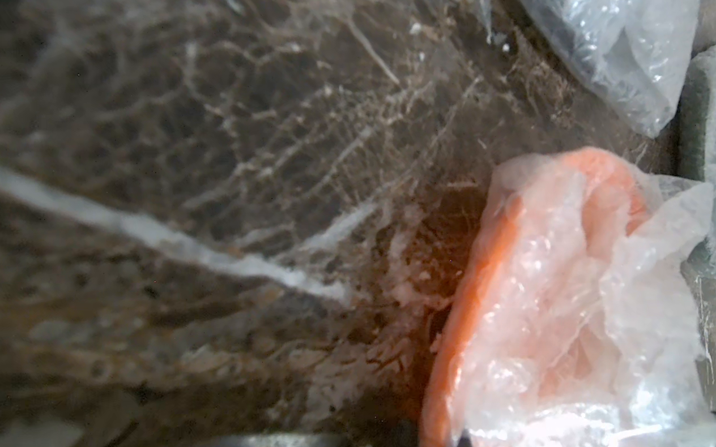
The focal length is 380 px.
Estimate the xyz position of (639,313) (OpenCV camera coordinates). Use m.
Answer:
(0.086, 0.026, 0.103)

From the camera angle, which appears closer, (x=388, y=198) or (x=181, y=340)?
(x=181, y=340)

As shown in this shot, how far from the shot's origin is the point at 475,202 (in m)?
0.113

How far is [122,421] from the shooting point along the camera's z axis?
68 mm

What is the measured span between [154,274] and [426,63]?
76 millimetres

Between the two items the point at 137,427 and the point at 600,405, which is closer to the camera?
the point at 137,427

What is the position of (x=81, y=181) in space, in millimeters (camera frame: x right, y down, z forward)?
(-40, -6, 64)

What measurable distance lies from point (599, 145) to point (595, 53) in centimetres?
6.6

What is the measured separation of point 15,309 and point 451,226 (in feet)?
0.287

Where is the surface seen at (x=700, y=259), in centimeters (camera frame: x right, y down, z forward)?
(22.7, 2.3, 21.7)

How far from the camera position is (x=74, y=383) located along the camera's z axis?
0.065 m

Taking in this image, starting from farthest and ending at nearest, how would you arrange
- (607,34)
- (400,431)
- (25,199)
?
1. (607,34)
2. (400,431)
3. (25,199)

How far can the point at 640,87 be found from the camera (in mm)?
130

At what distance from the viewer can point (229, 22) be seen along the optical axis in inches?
2.90

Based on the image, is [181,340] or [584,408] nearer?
[181,340]

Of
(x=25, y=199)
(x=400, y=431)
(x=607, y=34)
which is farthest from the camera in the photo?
(x=607, y=34)

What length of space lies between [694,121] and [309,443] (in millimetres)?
268

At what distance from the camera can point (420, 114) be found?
0.099m

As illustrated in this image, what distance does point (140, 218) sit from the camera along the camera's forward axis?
6.8 cm

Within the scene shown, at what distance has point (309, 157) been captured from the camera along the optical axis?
8.3 centimetres

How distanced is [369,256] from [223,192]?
1.37 inches

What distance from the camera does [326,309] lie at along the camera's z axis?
8.7 cm
